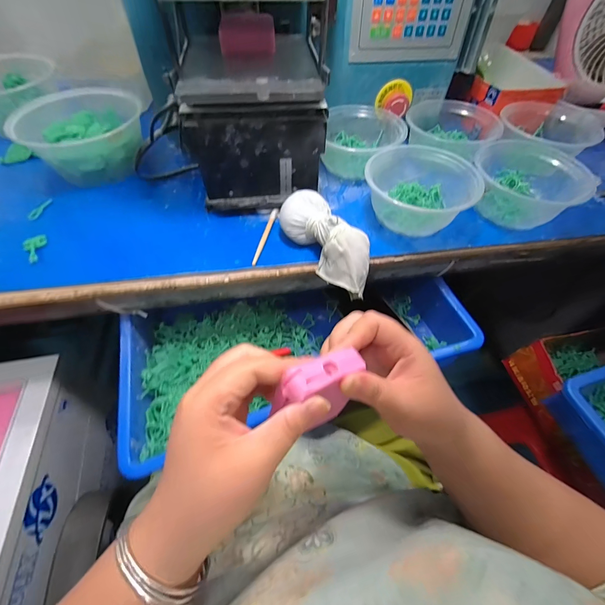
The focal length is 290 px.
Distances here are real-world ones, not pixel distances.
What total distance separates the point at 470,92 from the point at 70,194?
0.66 meters

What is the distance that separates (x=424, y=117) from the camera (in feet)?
1.59

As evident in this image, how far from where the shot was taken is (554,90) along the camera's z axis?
1.439 ft

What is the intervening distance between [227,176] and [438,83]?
36.4 centimetres

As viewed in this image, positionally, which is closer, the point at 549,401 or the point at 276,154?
the point at 276,154

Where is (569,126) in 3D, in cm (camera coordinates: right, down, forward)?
(44.0, -29.1, 48.4)

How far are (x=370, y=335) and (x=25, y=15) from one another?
3.398 feet

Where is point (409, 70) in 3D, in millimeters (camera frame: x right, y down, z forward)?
(160, -346, 438)

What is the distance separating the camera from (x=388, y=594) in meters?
0.16

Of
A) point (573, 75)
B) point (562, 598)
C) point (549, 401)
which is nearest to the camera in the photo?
point (562, 598)

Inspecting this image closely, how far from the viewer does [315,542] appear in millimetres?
202

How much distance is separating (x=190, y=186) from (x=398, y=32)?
14.12 inches

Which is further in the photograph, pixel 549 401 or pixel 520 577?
pixel 549 401

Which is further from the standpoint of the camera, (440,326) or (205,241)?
(440,326)

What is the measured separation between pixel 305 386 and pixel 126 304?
11.30 inches

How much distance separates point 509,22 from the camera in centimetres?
70.3

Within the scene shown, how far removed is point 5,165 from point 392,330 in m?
0.63

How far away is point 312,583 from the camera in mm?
171

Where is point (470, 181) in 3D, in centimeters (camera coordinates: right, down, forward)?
(20.5, -14.7, 35.7)

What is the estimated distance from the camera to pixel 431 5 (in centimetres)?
38.5

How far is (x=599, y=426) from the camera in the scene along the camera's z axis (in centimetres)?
35.5

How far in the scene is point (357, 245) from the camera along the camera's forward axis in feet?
1.04

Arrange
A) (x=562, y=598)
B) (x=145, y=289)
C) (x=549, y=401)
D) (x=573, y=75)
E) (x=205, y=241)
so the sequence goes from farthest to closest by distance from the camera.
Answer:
(x=573, y=75) → (x=549, y=401) → (x=205, y=241) → (x=145, y=289) → (x=562, y=598)
